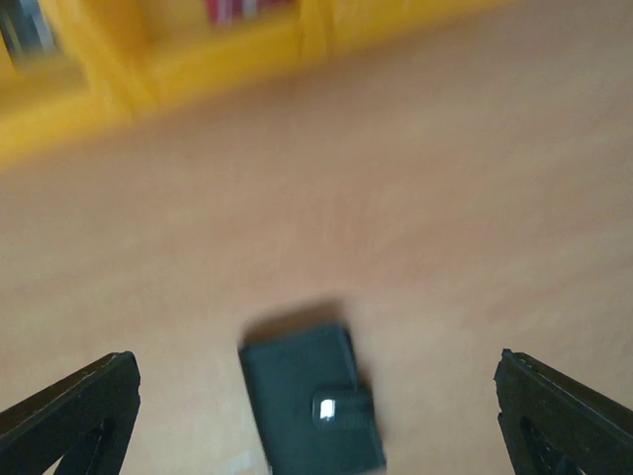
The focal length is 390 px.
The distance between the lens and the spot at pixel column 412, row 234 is 25.1 centimeters.
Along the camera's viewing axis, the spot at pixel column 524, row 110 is 24.2 centimeters out.
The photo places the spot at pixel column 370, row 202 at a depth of 25.0 centimeters.
